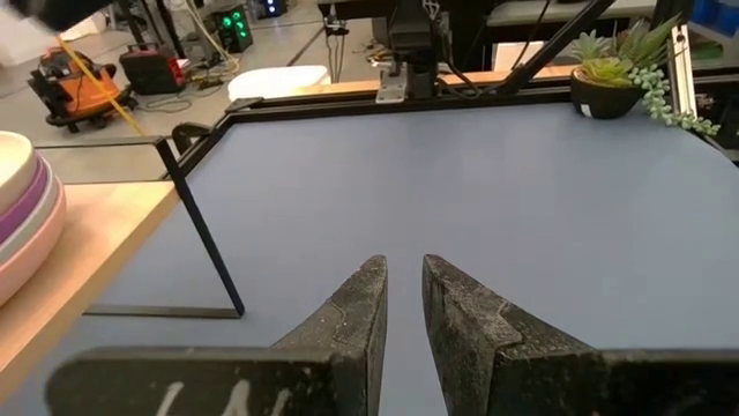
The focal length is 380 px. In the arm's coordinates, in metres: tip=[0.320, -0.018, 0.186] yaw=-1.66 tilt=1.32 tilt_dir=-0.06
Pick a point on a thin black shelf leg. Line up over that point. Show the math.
Thin black shelf leg: pixel (203, 231)
Going straight down, the gripper lands: below the picture
Offset right in the picture ≈ -0.153 m
Offset up in the picture ≈ 0.152 m
Picture right, in the arm's axes = (cos(yaw), sin(yaw)) = (cos(-1.66), sin(-1.66)) = (-0.089, -0.996)
Picture up, in the arm's axes = (-sin(yaw), cos(yaw)) = (0.996, -0.089)
Move = offset right · picture right + offset up · picture up = -0.153 · (-0.089, -0.996) + 0.152 · (0.996, -0.089) = (0.165, 0.139) m
Goal = tip + move = (0.320, -0.018) + (0.165, 0.139) = (0.485, 0.121) m
Distance to move = √(0.165² + 0.139²) = 0.216 m
Lined up before the move (within 0.02 m)? 0.216 ≥ 0.02, so no
